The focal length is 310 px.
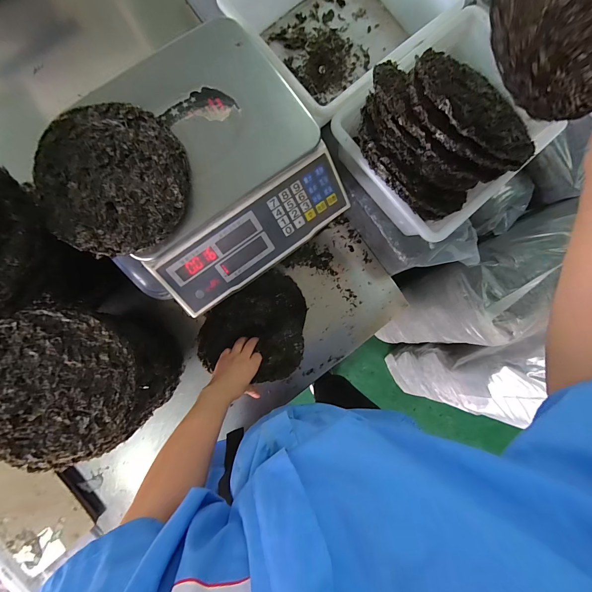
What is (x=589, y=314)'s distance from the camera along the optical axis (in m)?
0.30

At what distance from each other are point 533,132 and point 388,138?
1.229 ft

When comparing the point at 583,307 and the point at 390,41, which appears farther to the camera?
the point at 390,41

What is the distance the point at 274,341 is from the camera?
697 millimetres

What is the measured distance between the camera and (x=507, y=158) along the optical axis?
0.39 metres

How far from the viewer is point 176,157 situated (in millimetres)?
424

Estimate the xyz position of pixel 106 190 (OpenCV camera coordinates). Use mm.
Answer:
(-255, -141, 421)

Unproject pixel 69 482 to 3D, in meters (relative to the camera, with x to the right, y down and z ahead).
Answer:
(-0.469, 0.386, 0.650)

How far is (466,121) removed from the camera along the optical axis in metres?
0.38

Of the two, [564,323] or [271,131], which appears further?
[271,131]

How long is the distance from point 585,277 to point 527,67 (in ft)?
0.79

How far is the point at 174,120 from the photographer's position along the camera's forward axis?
17.54 inches

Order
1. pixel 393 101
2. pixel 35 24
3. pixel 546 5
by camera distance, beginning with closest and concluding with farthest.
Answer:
1. pixel 546 5
2. pixel 393 101
3. pixel 35 24

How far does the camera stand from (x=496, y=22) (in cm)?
35.9

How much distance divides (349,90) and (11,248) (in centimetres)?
54.1

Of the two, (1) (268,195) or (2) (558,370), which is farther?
(1) (268,195)

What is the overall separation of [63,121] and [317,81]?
1.513 feet

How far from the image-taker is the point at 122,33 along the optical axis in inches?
36.63

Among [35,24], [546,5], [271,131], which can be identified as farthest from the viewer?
[35,24]

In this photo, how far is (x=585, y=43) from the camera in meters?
0.28

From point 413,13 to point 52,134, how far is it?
2.265ft

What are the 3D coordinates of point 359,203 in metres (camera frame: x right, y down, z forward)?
(0.135, -0.196, 0.669)

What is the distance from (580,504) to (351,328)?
0.55 metres
